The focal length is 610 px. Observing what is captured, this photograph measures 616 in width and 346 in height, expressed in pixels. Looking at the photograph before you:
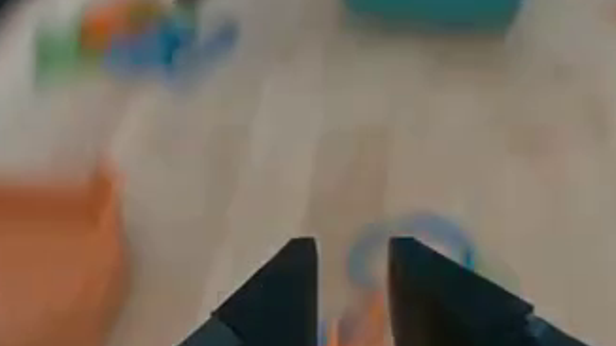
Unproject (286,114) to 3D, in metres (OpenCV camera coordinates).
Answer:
(-0.015, -0.040, 0.423)

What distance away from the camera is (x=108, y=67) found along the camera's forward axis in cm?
47.2

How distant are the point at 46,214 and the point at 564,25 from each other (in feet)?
1.303

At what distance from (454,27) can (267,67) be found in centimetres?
14.9

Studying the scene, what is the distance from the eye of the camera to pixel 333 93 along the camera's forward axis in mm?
436

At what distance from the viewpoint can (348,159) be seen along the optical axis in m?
0.389

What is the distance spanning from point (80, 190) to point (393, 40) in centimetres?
26.3

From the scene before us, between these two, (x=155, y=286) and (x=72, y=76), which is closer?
(x=155, y=286)

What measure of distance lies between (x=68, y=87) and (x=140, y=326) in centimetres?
22.0

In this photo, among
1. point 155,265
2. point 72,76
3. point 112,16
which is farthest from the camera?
point 112,16

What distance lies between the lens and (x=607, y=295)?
31.4 centimetres

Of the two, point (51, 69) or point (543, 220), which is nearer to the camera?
point (543, 220)

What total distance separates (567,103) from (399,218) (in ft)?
0.507

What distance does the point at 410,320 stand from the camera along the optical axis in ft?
0.308

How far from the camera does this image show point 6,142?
16.42 inches

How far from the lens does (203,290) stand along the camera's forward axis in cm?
32.9

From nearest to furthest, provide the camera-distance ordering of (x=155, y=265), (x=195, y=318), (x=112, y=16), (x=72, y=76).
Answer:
(x=195, y=318) → (x=155, y=265) → (x=72, y=76) → (x=112, y=16)

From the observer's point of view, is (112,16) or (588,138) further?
(112,16)

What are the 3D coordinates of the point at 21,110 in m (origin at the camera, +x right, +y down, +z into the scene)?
(-0.209, -0.045, 0.441)

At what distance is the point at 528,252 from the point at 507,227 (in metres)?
0.019

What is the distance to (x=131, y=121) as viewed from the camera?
1.399 ft

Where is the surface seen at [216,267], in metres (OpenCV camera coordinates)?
(-0.051, 0.052, 0.339)

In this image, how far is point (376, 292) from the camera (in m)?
0.322
